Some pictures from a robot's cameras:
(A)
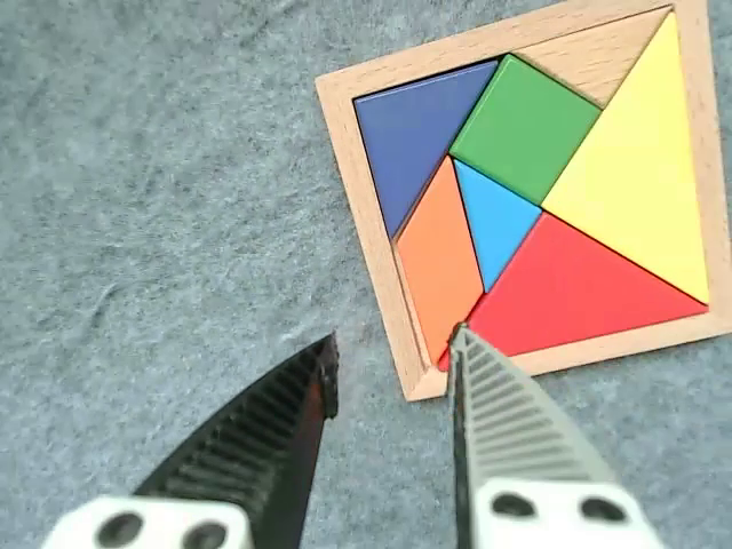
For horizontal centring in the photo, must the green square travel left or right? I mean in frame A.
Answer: left
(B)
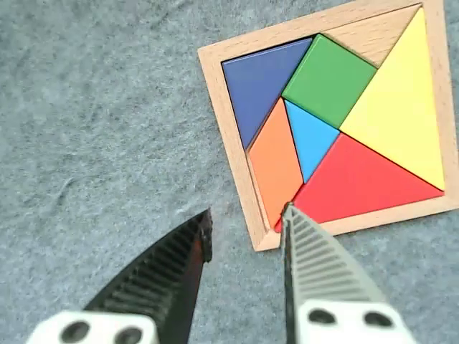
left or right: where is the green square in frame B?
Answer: right
